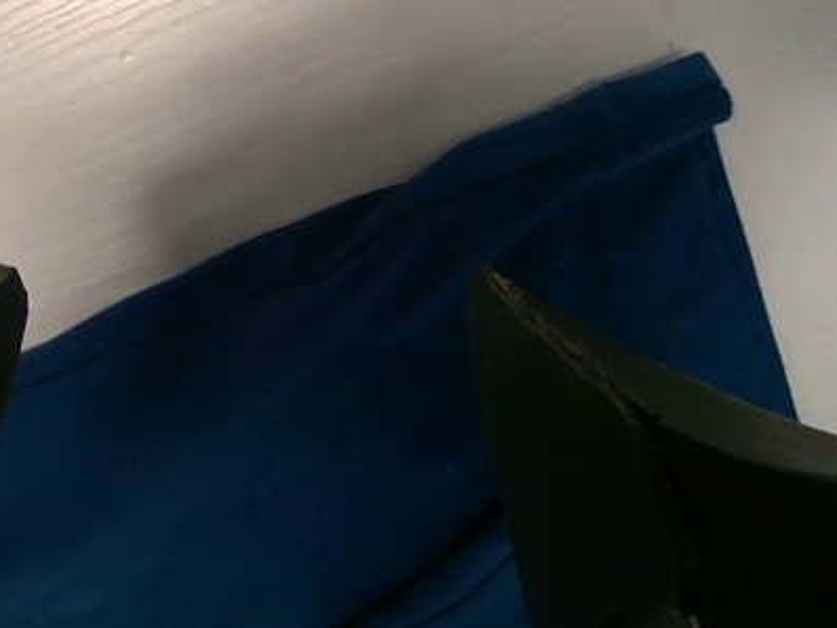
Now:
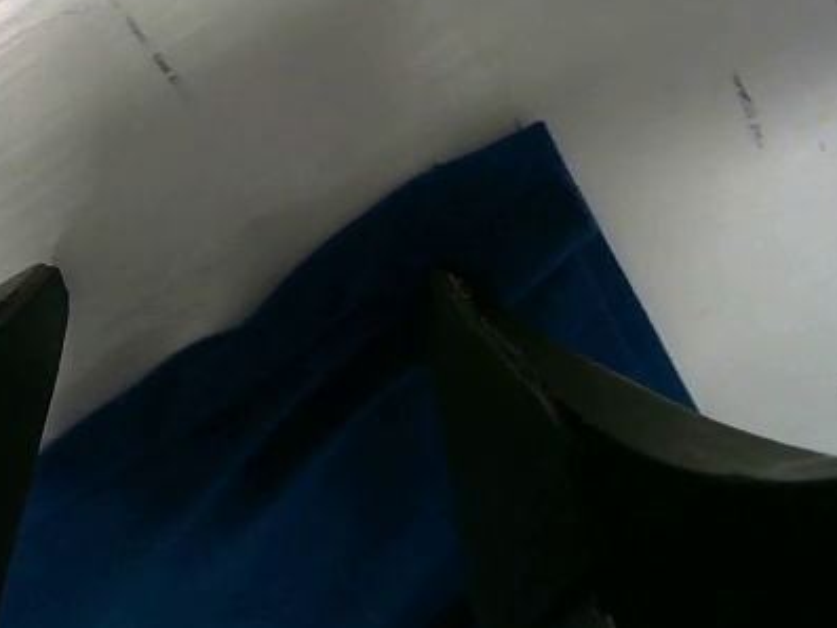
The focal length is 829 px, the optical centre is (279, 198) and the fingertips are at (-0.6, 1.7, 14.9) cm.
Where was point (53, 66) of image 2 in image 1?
out of view
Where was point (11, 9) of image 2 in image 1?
out of view
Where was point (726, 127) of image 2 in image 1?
out of view
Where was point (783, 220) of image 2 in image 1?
out of view
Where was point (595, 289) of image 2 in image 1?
[706, 205]
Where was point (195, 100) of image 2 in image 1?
out of view
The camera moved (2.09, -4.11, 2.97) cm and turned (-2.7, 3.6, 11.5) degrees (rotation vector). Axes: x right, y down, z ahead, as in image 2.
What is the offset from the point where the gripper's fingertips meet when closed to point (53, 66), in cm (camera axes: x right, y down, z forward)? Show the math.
Match in image 1: out of view, so can't triangulate
Estimated depth ≈ 13.5 cm
Right of the camera = (x − centre x) × depth ÷ focal length = (53 − 279) × 13.5 ÷ 829 = -3.7 cm
Down from the camera = (y − centre y) × depth ÷ focal length = (66 − 198) × 13.5 ÷ 829 = -2.1 cm
Offset = (right, down, depth) − fingertips = (-3.7, -2.1, 13.5) − (-0.6, 1.7, 14.9) = (-3.1, -3.8, -1.4) cm
Between the fingers? no
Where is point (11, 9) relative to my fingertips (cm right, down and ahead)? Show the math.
Match in image 1: out of view, so can't triangulate
Estimated depth ≈ 13.1 cm
Right of the camera = (x − centre x) × depth ÷ focal length = (11 − 279) × 13.1 ÷ 829 = -4.2 cm
Down from the camera = (y − centre y) × depth ÷ focal length = (9 − 198) × 13.1 ÷ 829 = -3.0 cm
Offset = (right, down, depth) − fingertips = (-4.2, -3.0, 13.1) − (-0.6, 1.7, 14.9) = (-3.6, -4.7, -1.8) cm
Between the fingers? no
